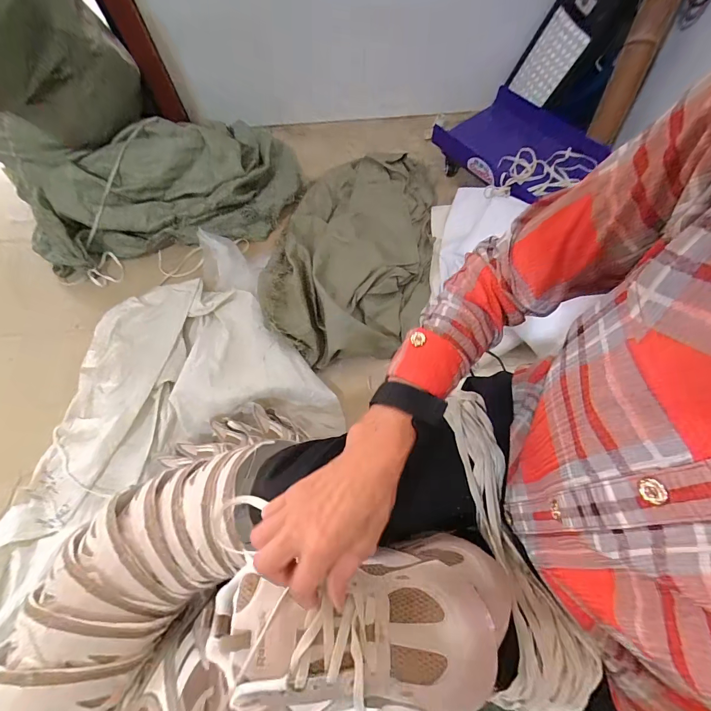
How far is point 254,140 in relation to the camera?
1.106 meters

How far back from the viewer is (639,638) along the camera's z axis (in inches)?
7.12

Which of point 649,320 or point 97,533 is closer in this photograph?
point 649,320

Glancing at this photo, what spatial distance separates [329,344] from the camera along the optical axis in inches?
31.12

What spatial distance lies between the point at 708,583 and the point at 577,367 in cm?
11.5

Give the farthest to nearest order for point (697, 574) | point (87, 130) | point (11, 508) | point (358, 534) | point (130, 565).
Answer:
point (87, 130)
point (11, 508)
point (130, 565)
point (358, 534)
point (697, 574)

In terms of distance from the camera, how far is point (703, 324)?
0.163 metres

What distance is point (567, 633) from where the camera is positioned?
0.313 m

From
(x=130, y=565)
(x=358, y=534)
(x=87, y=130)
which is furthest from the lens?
(x=87, y=130)

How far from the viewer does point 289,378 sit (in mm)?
793

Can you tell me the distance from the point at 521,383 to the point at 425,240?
68.5cm

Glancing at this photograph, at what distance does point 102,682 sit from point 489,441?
1.515ft

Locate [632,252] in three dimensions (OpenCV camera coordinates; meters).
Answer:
(0.168, -0.063, 0.217)

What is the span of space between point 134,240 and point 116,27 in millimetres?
569

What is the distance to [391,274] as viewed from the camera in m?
0.883

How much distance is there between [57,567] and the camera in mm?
408

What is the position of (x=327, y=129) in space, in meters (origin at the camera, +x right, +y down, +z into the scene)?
(-0.090, -0.716, 1.132)

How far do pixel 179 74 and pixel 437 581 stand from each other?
1.352 m

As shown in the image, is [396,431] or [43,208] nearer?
[396,431]

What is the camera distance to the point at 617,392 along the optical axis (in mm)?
195

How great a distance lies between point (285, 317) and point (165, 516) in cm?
47.9

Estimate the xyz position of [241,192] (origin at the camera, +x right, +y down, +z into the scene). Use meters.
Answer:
(-0.327, -0.466, 1.022)
